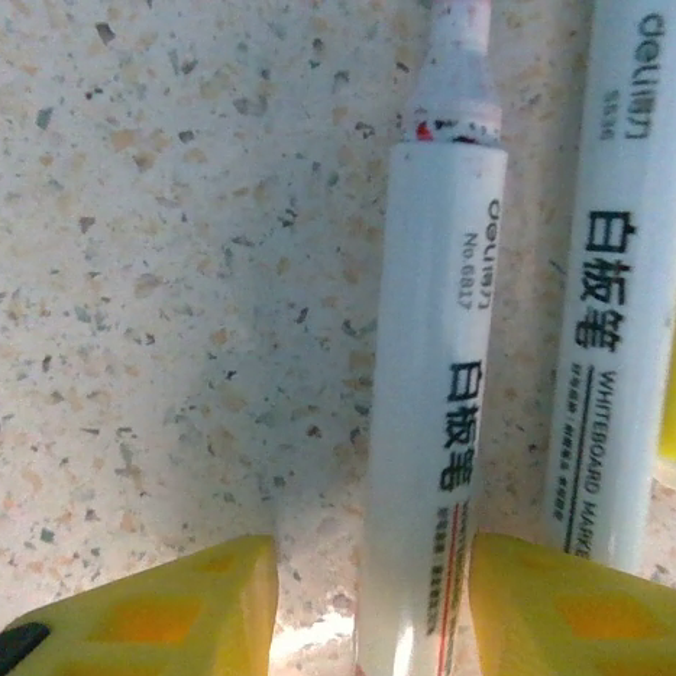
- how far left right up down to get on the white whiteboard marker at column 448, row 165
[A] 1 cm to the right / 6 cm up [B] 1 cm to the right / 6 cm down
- [A] 1 cm to the right / 6 cm up
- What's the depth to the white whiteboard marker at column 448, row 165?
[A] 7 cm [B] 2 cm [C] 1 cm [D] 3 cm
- [A] 7 cm
